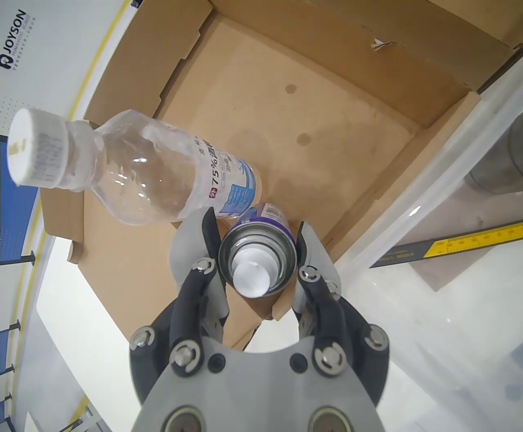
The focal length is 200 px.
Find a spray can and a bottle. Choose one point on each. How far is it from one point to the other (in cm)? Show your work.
Spray can: pixel (256, 255), depth ≈ 10.1 cm
Bottle: pixel (149, 171), depth ≈ 9.8 cm
Gap across the image ≈ 7.0 cm
Depth gap = 10.1 − 9.8 = 0.3 cm
Total distance = √(gap across the image² + depth gap²) = √(7.0² + 0.3²) = 7.0 cm
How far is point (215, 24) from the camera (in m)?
0.229
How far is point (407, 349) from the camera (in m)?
0.180
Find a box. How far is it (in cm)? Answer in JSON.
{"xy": [340, 99], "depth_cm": 19.0}
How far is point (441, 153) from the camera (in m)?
0.106
